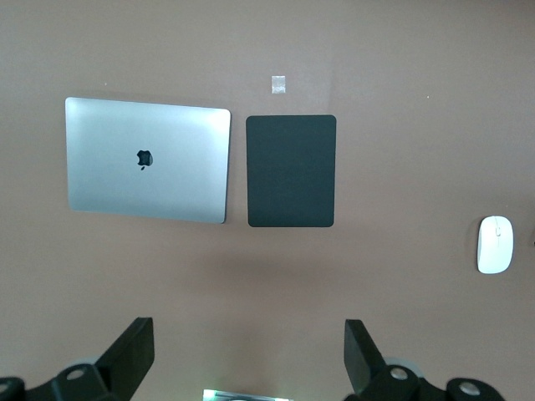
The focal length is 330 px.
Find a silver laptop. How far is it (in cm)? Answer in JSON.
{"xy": [144, 159], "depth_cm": 59.8}
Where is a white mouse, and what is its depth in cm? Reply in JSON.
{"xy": [495, 246], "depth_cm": 59.6}
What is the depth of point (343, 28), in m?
0.551
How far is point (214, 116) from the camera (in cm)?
57.8
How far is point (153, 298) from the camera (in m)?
0.661
